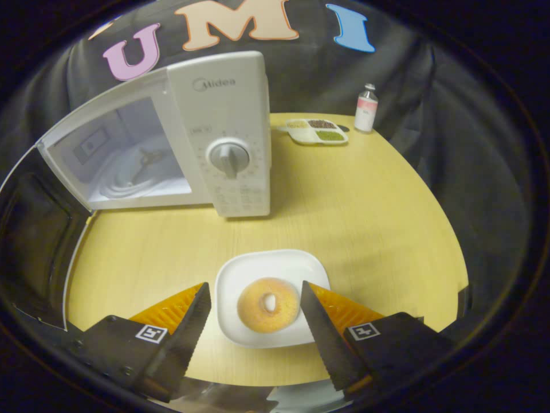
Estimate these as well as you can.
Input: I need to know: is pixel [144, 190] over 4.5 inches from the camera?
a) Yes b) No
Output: a) Yes
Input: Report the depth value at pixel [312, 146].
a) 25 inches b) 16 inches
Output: b) 16 inches
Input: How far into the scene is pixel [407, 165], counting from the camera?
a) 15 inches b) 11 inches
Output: a) 15 inches
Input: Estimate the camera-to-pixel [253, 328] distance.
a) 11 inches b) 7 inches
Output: b) 7 inches
